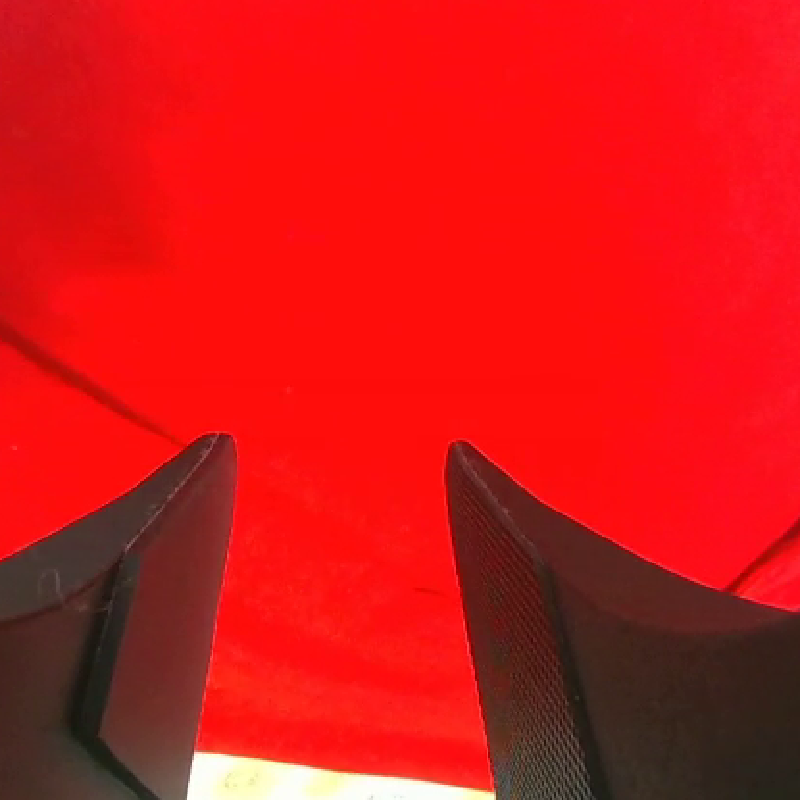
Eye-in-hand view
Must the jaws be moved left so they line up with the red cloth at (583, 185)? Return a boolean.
false
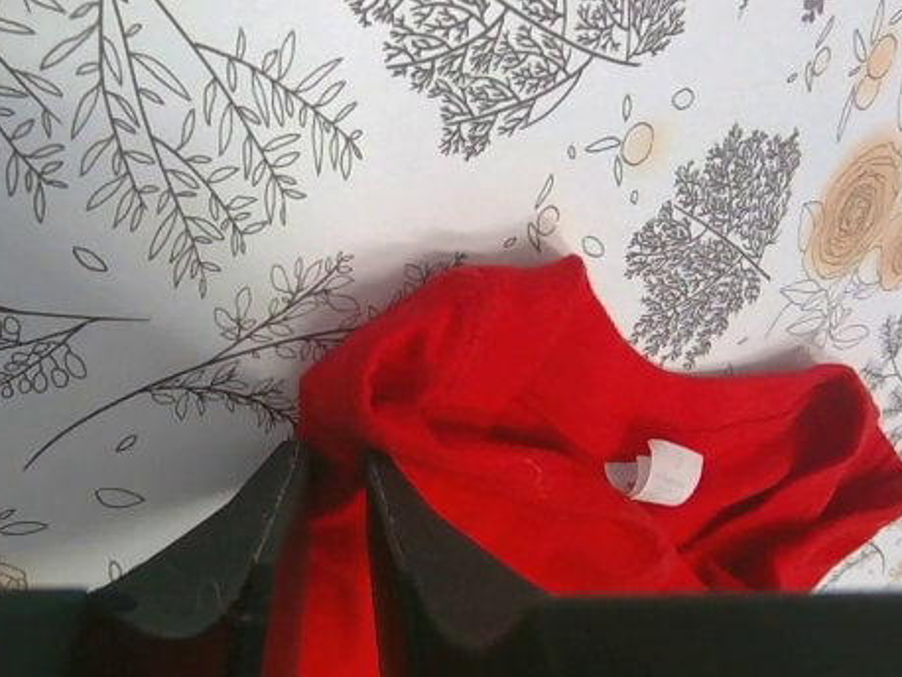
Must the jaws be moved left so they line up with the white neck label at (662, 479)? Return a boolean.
false
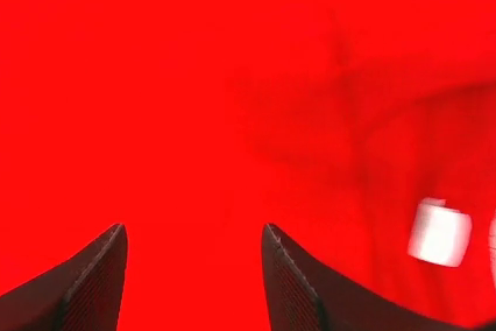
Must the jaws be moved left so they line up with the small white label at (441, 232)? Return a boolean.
false
